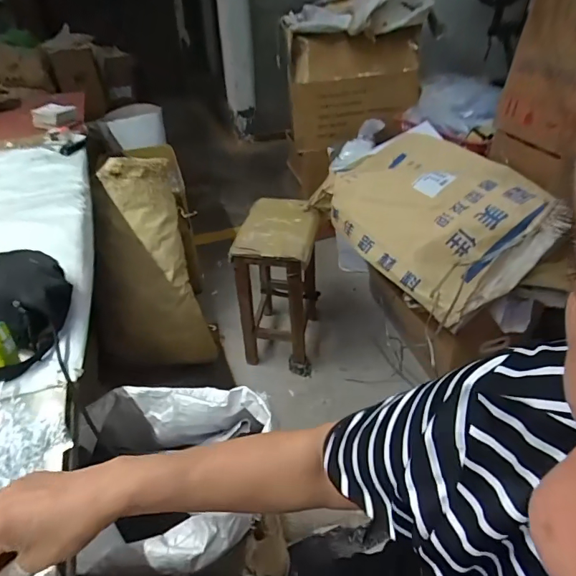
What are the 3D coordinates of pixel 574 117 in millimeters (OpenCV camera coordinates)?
(829, -495, 1267)

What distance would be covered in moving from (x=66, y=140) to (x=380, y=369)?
133.8 cm

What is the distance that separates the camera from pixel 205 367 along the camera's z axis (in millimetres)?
1643

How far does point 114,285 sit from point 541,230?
1.212m

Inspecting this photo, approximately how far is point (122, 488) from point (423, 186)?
44.36 inches

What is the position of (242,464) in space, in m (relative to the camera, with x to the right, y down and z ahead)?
(-0.041, 0.159, 0.385)

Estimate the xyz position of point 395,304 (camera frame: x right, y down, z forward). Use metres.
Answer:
(0.442, 0.069, 1.772)

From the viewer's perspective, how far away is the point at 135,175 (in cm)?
140.6

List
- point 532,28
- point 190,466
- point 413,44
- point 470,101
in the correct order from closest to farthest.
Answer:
point 190,466 → point 532,28 → point 470,101 → point 413,44

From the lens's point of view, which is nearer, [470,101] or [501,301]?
[501,301]

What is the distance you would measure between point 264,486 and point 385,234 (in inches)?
36.16

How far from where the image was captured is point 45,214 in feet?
3.278

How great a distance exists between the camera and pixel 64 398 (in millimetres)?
539

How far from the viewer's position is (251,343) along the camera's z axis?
59.90 inches

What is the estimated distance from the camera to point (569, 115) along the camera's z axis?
1271 millimetres

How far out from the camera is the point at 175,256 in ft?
5.041

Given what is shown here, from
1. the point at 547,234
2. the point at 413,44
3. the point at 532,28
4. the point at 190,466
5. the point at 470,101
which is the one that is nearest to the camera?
the point at 190,466

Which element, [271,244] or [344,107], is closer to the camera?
[271,244]

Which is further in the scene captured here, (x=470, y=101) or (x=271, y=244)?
(x=470, y=101)

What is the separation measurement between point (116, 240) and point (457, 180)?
1.051 meters

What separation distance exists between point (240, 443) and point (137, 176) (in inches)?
47.86

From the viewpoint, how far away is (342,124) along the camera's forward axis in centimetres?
213.1

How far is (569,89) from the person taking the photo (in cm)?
124.4
